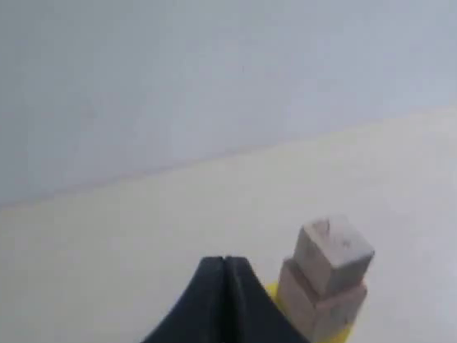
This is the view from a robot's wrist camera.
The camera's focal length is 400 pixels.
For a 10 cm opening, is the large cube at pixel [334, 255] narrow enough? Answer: yep
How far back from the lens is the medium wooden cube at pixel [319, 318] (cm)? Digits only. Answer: 31.7
